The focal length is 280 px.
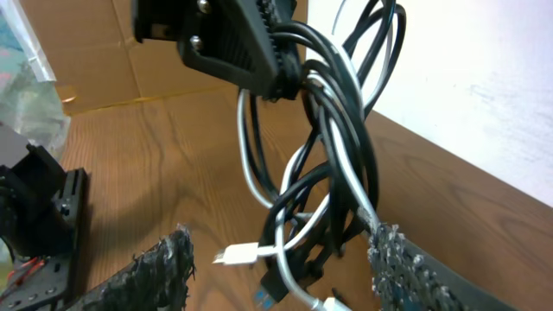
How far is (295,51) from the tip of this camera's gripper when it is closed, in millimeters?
88

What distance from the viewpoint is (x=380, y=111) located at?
31.02 inches

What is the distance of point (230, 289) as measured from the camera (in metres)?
0.367

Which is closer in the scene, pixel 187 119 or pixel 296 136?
pixel 296 136

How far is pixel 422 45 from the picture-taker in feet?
2.040

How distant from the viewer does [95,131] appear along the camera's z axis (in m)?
0.736

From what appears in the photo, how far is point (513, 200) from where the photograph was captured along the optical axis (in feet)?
1.611

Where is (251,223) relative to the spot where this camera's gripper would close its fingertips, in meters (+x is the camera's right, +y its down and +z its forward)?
(-0.038, 0.079, 0.368)

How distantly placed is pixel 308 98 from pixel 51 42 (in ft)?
2.943

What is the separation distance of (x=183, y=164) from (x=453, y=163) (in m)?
0.573

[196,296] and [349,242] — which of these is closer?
[196,296]

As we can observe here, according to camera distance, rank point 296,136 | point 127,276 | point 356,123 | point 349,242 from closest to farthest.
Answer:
point 127,276, point 356,123, point 349,242, point 296,136

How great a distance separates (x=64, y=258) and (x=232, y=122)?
1.571 feet

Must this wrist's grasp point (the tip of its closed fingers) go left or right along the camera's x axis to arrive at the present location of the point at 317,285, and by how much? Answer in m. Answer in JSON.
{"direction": "right", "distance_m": 0.058}

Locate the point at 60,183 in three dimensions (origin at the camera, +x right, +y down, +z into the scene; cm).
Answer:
(-28.4, 3.9, 36.8)

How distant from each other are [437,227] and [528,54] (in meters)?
0.322

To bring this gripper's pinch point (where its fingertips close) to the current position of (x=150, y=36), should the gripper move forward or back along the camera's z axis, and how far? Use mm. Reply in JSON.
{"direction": "forward", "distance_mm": 70}

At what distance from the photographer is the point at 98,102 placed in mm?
852

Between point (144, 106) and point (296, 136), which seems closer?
point (296, 136)

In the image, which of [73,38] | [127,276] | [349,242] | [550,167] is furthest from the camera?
[73,38]

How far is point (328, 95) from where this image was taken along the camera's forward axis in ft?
0.373

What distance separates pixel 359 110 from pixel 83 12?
0.892 meters

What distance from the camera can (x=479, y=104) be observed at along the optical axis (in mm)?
543

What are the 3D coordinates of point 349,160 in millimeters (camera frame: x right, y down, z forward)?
(30, 2, 110)

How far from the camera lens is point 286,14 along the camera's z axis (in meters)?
0.133

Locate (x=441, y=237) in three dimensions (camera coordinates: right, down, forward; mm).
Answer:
(258, 128, 430)

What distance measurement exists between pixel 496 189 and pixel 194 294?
0.553 metres
